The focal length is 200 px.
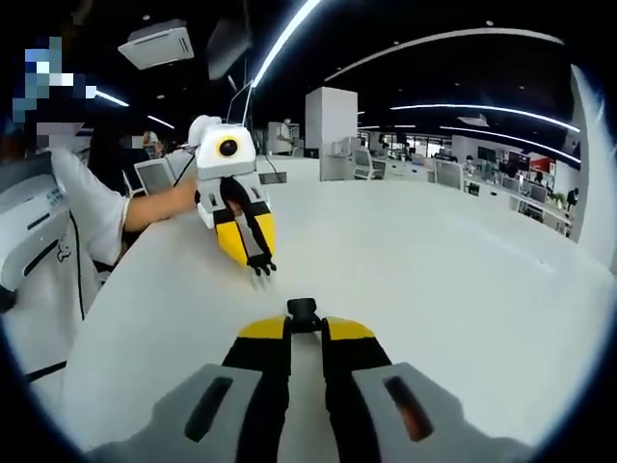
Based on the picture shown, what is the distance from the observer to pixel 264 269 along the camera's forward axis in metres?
0.19

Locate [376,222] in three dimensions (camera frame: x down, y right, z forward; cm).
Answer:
(-1.5, 12.2, 34.7)

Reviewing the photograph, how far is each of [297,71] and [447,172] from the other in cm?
377.0

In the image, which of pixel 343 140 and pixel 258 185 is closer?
pixel 258 185

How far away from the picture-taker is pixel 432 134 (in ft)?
14.71

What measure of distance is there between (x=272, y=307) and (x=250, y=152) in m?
0.19

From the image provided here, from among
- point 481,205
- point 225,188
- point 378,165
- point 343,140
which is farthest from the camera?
point 343,140

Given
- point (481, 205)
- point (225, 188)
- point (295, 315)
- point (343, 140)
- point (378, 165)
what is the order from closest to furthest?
point (295, 315)
point (225, 188)
point (481, 205)
point (378, 165)
point (343, 140)

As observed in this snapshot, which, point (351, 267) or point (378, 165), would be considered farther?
point (378, 165)

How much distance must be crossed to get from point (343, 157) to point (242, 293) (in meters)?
4.47

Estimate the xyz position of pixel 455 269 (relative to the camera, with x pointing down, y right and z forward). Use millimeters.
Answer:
(47, 180, 197)

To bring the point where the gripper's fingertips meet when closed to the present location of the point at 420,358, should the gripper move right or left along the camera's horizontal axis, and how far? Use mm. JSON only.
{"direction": "right", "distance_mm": 65}

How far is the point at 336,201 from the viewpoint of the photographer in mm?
477

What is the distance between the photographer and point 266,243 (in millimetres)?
206

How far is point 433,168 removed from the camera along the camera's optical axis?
7.103ft

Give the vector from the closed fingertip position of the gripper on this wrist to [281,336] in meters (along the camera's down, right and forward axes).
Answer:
(-0.005, -0.024, -0.040)

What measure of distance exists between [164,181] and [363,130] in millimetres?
5855

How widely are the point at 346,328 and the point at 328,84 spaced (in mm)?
5502

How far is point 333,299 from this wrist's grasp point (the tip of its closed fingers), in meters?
0.04

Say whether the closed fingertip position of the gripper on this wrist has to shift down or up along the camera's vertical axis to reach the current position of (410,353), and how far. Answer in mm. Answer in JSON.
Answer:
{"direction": "down", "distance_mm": 28}

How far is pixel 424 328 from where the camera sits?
126mm

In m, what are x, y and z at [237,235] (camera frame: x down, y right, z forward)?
(0.005, -0.071, 0.196)

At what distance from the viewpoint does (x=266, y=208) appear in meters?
0.23

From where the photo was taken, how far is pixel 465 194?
731 mm

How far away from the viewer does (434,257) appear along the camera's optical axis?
0.23m

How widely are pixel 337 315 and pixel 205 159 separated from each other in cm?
22.3

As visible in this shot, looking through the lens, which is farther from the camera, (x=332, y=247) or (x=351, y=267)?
(x=332, y=247)
